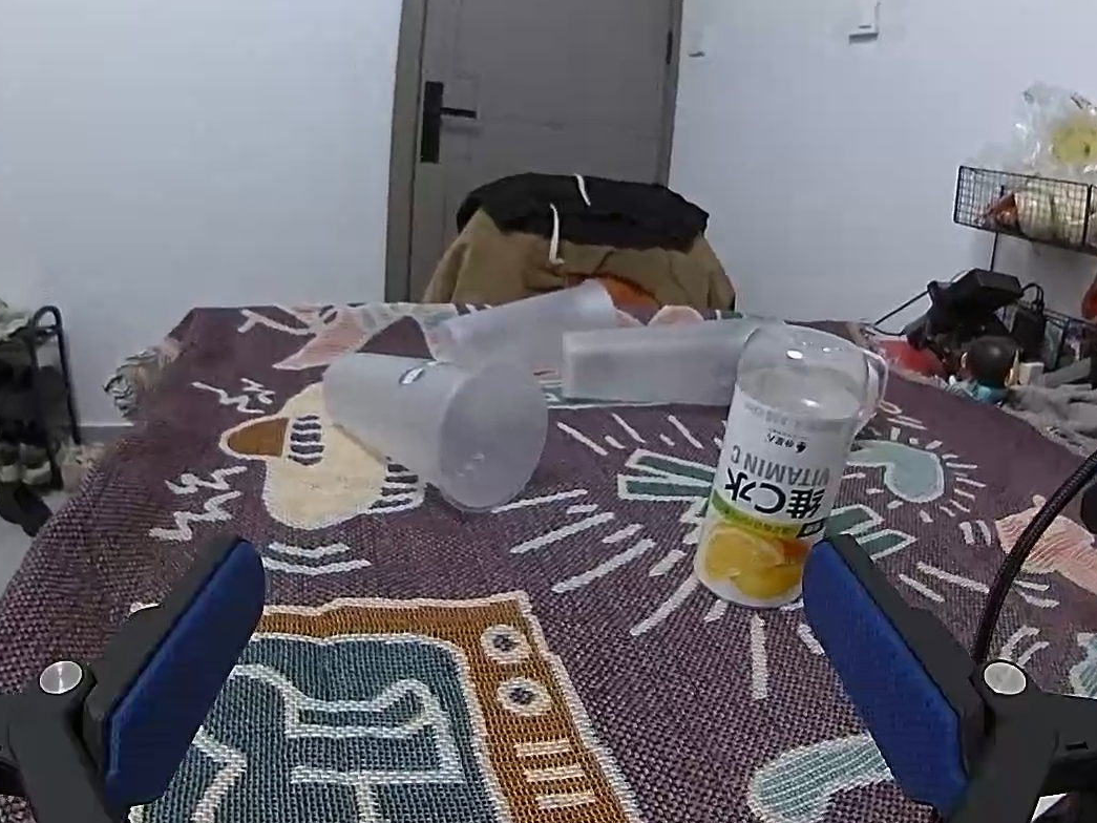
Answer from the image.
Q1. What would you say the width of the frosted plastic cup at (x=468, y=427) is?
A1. 6.7 cm.

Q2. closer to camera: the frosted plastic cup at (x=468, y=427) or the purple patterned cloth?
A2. The purple patterned cloth.

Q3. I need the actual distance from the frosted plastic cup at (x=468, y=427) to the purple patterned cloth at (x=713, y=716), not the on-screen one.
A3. 19.2 cm.

